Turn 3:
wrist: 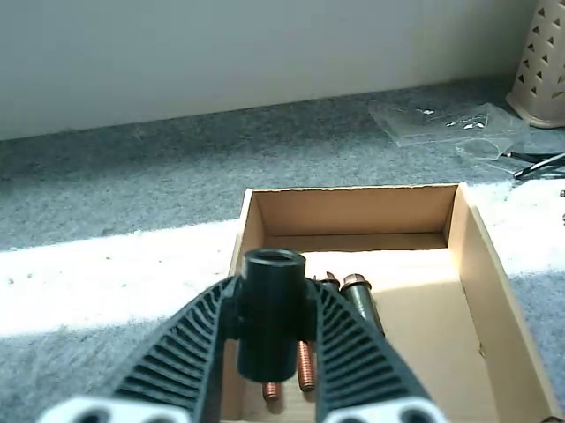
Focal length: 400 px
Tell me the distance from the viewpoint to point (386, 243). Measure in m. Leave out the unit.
0.302
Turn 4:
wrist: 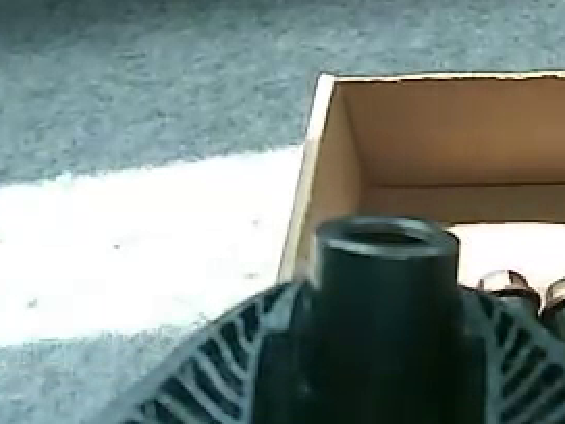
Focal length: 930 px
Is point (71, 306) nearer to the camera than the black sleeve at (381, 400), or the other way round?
black sleeve at (381, 400)
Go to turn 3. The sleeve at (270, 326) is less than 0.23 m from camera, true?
yes
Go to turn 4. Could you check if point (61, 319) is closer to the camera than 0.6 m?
yes
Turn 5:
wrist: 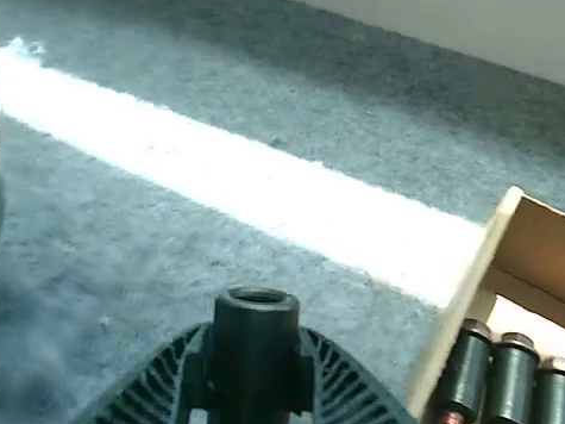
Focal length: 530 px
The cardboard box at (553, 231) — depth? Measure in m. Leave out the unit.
0.253
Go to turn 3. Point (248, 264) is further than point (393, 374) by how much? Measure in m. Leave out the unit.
0.034
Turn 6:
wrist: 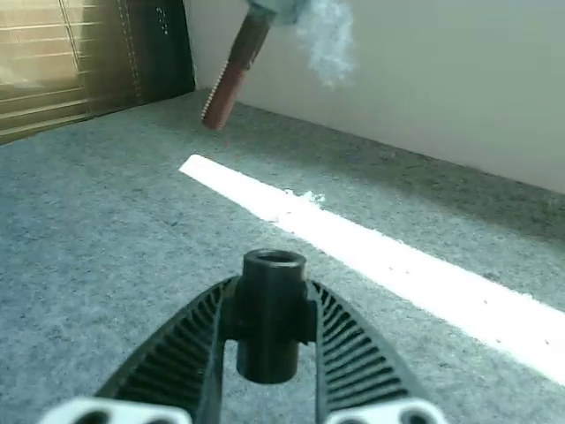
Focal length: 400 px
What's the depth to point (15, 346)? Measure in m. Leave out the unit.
0.262
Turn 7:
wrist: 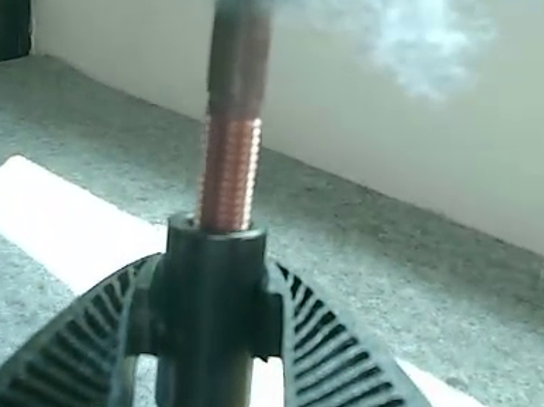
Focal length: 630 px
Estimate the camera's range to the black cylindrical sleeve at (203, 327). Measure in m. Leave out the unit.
0.115
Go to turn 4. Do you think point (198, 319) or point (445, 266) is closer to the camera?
point (445, 266)
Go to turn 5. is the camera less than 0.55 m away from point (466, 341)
yes
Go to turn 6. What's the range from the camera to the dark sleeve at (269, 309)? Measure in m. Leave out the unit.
0.116
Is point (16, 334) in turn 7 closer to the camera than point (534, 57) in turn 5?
yes
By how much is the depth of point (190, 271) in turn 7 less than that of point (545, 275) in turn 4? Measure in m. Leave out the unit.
0.166
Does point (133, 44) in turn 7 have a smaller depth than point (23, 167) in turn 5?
no
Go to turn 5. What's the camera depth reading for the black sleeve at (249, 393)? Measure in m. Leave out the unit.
0.116
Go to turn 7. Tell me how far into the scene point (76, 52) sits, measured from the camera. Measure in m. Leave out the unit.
0.708
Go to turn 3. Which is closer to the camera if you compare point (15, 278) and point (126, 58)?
point (15, 278)
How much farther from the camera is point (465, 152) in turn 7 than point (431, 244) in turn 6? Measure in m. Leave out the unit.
0.137
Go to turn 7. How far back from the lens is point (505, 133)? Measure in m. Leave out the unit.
0.461
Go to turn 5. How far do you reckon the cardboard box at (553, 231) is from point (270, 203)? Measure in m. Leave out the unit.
0.141
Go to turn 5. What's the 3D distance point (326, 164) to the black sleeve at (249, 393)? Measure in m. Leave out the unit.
0.221
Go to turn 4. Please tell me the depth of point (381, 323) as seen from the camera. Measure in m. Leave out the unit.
0.117
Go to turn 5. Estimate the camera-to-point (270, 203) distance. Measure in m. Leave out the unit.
0.296
